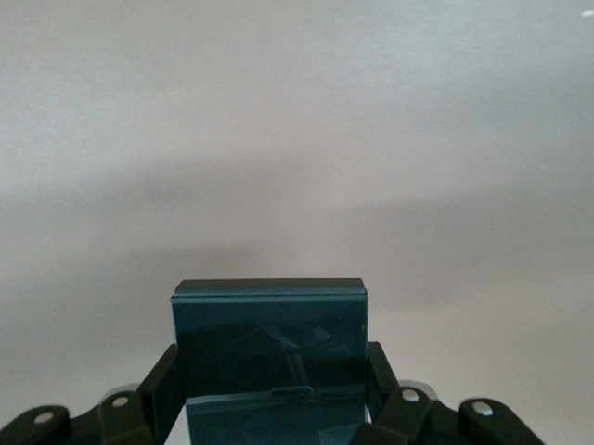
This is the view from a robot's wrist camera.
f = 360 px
Range to the point at (456,257)? Tell me briefly.
=> Looking through the camera, the point at (456,257) is about 273 mm away.
Give me the range from the camera to the point at (18,230). Tell me briefly.
=> The point at (18,230) has a depth from the camera of 261 mm.
what depth is the point at (528,85) at
Tell me briefly.
=> The distance between the lens and the point at (528,85) is 237 mm.
